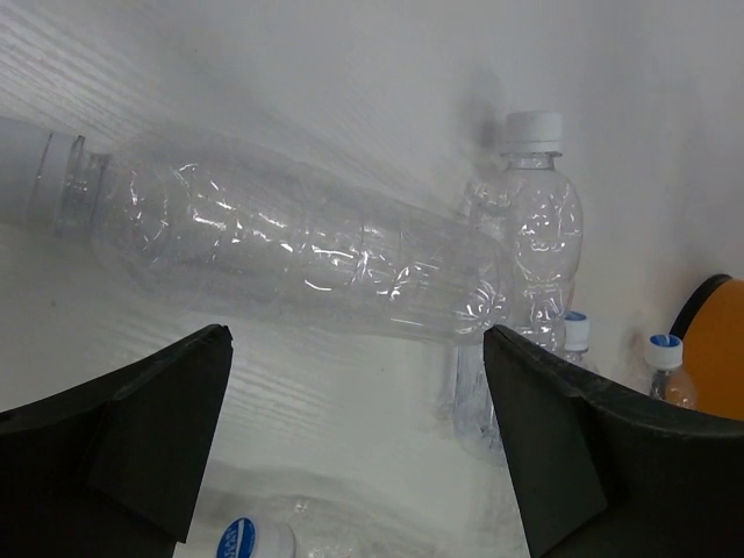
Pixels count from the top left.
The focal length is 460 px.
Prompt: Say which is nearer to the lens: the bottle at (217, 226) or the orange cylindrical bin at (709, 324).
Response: the bottle

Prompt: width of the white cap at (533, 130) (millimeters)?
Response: roughly 28 mm

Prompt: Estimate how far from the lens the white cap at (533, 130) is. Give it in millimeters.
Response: roughly 236 mm

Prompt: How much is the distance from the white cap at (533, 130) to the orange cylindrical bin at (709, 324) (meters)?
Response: roughly 0.401 m

